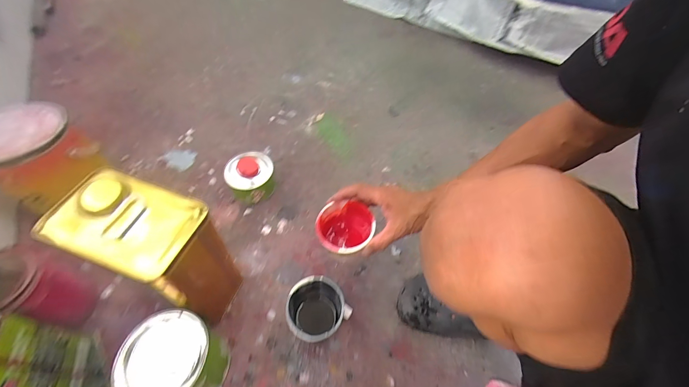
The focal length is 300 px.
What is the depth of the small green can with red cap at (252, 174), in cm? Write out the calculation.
Edge pixels: (251, 151), (250, 204)
Physical size ≈ 12.0 cm
Apparent size = √((251 - 250)² + (204 - 151)²) = 53 px
Distance = focal length × physical size / apparent size = 300 × 12.0 / 53 = 67.9 cm
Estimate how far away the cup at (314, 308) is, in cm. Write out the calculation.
Edge pixels: (291, 331), (338, 285)
Physical size ≈ 11.2 cm
Apparent size = √((338 - 291)² + (331 - 285)²) = 66 px
Distance = focal length × physical size / apparent size = 300 × 11.2 / 66 = 50.9 cm
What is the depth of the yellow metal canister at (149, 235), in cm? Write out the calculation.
Edge pixels: (64, 196), (242, 280)
Physical size ≈ 30.4 cm
Apparent size = √((242 - 64)² + (280 - 196)²) = 197 px
Distance = focal length × physical size / apparent size = 300 × 30.4 / 197 = 46.3 cm
